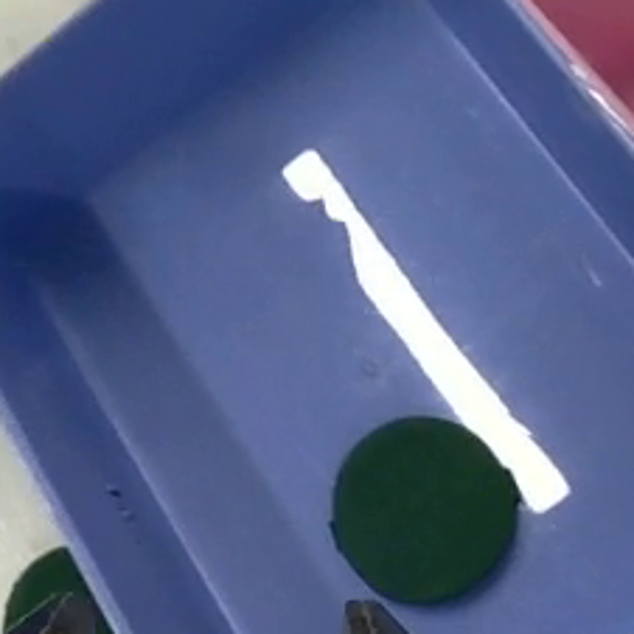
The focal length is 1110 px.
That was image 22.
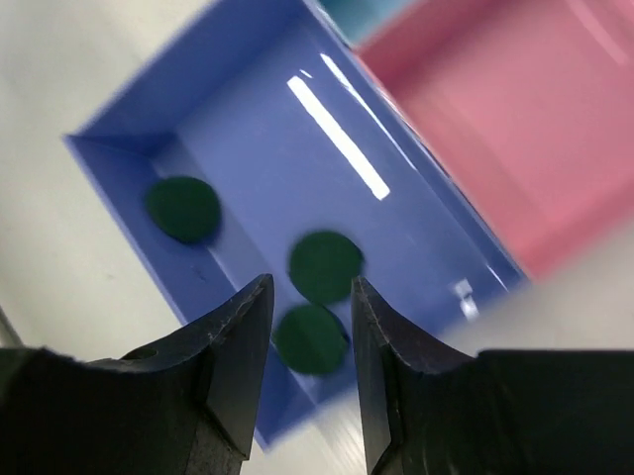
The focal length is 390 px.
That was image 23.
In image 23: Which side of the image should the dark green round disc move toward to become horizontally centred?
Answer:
right
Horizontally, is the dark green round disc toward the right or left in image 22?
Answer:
right
